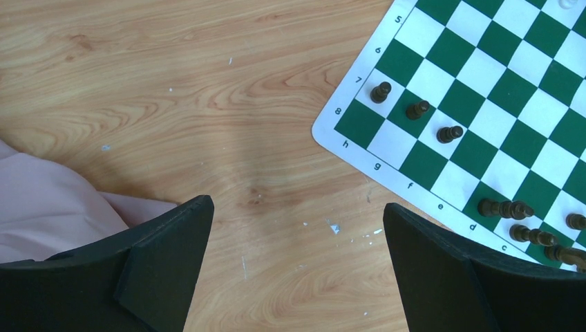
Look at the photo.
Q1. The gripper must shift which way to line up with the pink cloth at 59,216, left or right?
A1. left

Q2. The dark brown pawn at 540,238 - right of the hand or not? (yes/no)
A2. yes

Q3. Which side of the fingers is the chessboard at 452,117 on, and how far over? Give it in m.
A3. 0.153 to the right

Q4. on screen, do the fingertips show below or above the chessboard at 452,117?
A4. below

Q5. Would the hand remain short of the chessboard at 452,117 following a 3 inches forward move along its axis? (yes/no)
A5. yes

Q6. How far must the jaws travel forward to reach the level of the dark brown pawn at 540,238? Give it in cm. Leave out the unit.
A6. 4.2

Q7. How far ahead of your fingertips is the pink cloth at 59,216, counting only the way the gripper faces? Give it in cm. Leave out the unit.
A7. 2.0

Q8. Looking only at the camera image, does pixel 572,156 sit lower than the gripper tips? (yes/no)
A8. no

